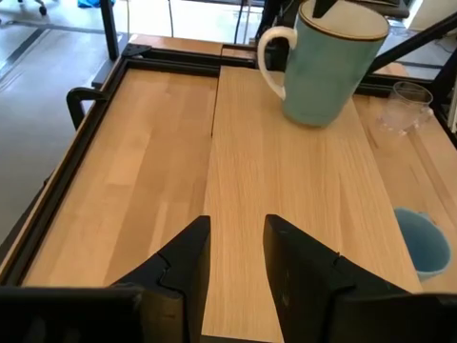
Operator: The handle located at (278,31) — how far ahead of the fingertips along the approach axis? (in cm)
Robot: 27.4
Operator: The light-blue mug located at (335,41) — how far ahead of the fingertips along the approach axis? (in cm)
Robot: 23.4
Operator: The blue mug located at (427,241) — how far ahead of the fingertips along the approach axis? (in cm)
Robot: 23.2
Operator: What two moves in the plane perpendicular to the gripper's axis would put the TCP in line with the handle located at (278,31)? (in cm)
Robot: 6.4 right, then 8.7 up
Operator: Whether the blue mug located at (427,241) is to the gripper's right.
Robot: Yes.
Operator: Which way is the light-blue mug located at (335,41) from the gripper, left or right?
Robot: right
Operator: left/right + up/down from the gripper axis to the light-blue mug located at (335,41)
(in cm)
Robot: 11.3 right, then 7.6 up
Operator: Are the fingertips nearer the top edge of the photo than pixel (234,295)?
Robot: Yes.
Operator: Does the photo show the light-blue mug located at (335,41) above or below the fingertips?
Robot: Above.
